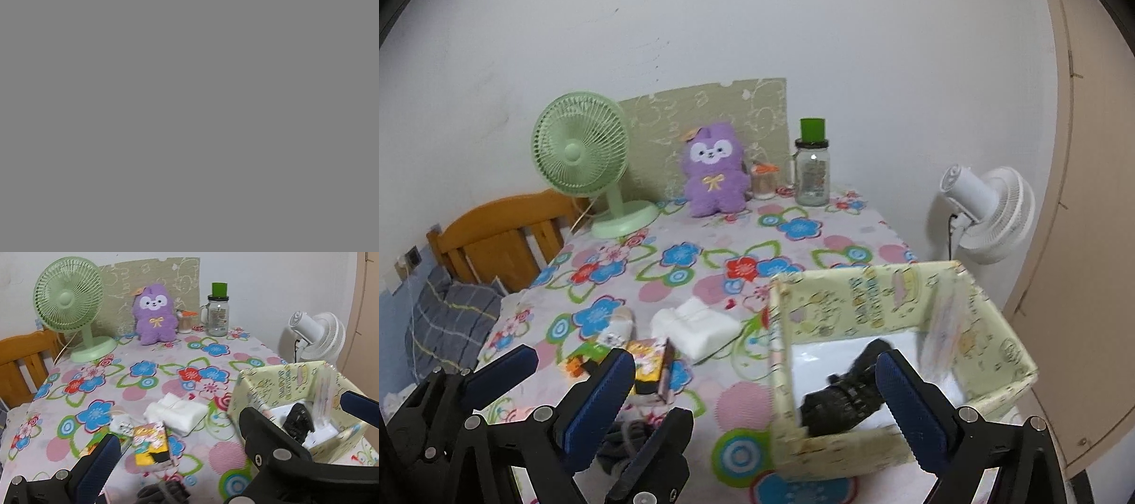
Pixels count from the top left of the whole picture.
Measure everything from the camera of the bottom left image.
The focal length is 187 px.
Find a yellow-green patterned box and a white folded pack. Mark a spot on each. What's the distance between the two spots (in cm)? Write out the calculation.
Yellow-green patterned box: at (279, 380), depth ≈ 28.1 cm
White folded pack: at (176, 413), depth ≈ 28.8 cm
Difference in the image plane ≈ 17.3 cm
Depth difference = 28.8 - 28.1 = 0.7 cm
Total distance = sqrt(difference in the image plane^2 + depth difference^2) = sqrt(17.3^2 + 0.7^2) = 17.3 cm
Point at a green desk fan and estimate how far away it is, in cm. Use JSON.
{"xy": [69, 311], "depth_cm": 37.1}
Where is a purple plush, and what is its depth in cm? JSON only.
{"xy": [155, 317], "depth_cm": 55.3}
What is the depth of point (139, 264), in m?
0.542
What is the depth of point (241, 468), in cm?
23.8
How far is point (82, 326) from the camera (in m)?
0.437
